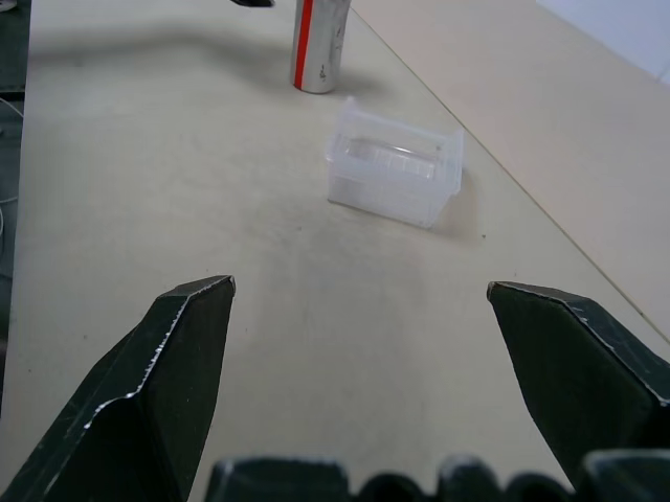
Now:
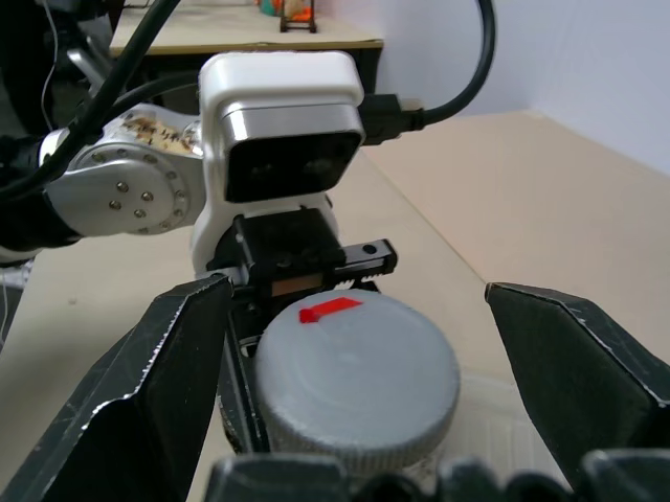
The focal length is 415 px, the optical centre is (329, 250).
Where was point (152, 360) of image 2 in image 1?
on the gripper
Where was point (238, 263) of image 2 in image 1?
out of view
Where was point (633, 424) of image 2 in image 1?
on the gripper
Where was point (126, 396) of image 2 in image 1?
on the gripper
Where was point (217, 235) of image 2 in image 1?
out of view
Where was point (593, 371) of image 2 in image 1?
on the gripper
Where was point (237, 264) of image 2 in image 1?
out of view
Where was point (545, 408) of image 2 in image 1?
on the gripper
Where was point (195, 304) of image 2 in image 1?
on the gripper
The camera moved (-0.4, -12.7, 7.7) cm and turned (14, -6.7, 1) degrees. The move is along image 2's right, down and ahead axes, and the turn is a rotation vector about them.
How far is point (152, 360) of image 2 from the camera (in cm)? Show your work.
Match in image 1: it moves with the camera, so can't triangulate
Depth by eye ≈ 6.2 cm
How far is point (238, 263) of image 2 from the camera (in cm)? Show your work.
Match in image 1: out of view, so can't triangulate
Depth by eye ≈ 15.8 cm
